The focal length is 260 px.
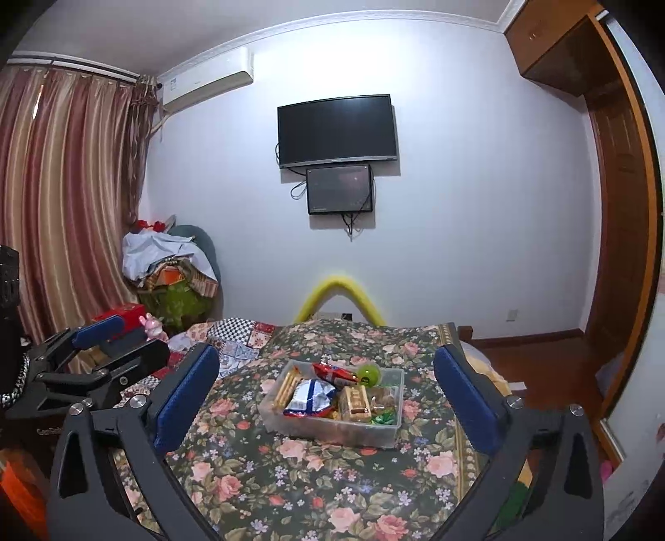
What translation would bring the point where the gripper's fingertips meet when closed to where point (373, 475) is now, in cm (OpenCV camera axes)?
(7.5, 27.5, 18.2)

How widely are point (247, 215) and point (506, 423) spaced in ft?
5.859

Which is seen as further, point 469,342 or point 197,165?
point 197,165

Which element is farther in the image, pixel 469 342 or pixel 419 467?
pixel 469 342

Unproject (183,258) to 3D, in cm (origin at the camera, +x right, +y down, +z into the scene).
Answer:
(-93.0, -11.7, 151.1)

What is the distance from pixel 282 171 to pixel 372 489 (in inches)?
65.13

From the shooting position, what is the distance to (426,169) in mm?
1368

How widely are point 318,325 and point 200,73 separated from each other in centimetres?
200.3

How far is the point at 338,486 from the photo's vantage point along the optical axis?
29.6cm

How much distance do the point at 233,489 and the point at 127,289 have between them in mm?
1721

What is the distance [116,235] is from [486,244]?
8.434ft

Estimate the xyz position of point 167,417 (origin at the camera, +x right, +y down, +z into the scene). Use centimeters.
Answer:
(-5.5, 4.9, 6.8)

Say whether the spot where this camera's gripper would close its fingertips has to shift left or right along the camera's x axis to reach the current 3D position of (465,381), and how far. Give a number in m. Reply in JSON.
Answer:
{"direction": "right", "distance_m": 0.056}

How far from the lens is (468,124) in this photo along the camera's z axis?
4.007 feet

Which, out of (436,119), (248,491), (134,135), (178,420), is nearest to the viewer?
(178,420)

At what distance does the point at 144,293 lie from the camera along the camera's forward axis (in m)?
1.463

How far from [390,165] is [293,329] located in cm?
110.0

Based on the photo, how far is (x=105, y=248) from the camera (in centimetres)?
130.5

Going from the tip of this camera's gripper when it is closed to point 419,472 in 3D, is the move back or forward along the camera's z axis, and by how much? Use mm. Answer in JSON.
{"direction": "forward", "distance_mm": 167}

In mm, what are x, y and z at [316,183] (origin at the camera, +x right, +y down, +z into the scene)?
(-50, -549, 1453)

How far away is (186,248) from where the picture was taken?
62.01 inches

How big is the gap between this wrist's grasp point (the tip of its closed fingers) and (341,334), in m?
0.747

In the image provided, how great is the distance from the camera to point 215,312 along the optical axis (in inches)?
75.78

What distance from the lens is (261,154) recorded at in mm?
1553

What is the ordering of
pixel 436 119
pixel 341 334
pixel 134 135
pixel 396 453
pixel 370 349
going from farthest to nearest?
pixel 134 135 > pixel 436 119 > pixel 341 334 > pixel 370 349 > pixel 396 453

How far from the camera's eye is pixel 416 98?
1.248m
